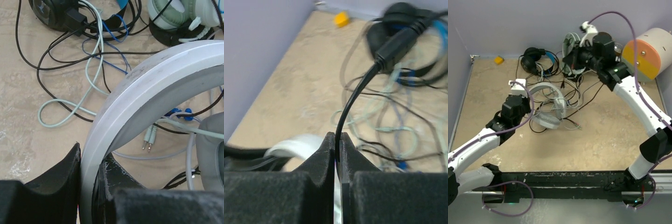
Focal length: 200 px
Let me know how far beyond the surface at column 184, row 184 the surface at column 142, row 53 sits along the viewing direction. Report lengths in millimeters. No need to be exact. About 93 millimetres.
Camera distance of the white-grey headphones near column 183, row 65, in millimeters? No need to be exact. About 95 millimetres.
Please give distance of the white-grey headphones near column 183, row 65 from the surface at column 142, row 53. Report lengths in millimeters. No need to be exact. About 334 millimetres.
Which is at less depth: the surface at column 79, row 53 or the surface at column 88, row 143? The surface at column 88, row 143.
